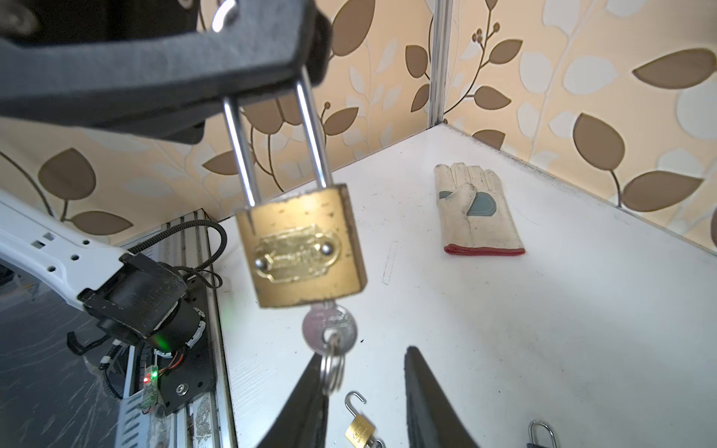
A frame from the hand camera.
Camera-to-point at (177, 62) range?
A) 0.055 m
B) 0.198 m
C) 0.029 m
D) 0.105 m

A)

Range to the point at (585, 25)?
A) 0.441 m
B) 0.244 m

A)

How far does the point at (83, 400) lie from the point of view of this shot?
A) 0.585 m
B) 0.343 m
C) 0.998 m

B)

Does the point at (504, 131) appear closer to the camera than the point at (282, 419) in this picture?
A) No
B) Yes

A)

Not the pixel distance, the real one: how far is the point at (265, 341) from the point at (83, 400)?
A) 0.367 m
B) 0.245 m
C) 0.164 m

B)

The point at (594, 121) is how far from the camera?
A) 0.267 m
B) 0.483 m
C) 0.873 m

B)

Need depth of the point at (265, 341) from the camera.
A) 0.714 m
B) 0.376 m

B)

